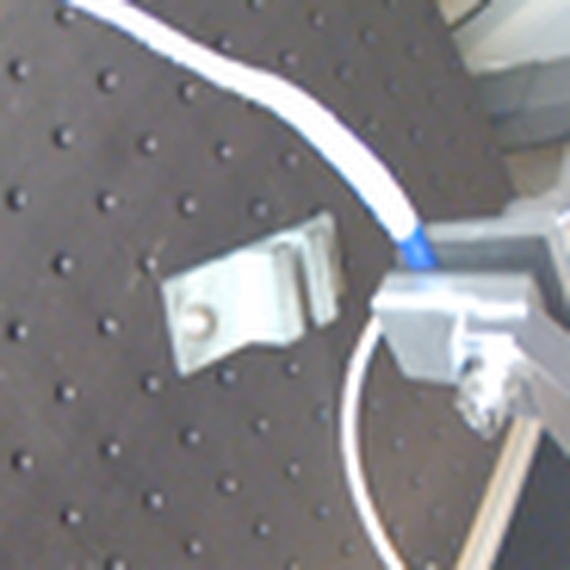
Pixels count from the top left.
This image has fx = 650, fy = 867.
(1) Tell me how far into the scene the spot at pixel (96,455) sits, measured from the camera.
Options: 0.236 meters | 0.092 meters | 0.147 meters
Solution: 0.236 meters
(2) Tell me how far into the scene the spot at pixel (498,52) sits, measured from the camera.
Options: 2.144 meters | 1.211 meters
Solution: 1.211 meters
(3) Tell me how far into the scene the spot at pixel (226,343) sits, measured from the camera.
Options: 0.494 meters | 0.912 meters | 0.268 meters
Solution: 0.268 meters
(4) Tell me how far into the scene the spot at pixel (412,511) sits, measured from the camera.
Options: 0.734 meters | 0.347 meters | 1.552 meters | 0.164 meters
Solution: 0.347 meters
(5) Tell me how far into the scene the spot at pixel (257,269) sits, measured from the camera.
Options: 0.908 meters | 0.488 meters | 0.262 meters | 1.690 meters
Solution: 0.262 meters
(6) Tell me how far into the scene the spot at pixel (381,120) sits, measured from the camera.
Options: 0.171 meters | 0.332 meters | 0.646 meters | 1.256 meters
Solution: 0.332 meters
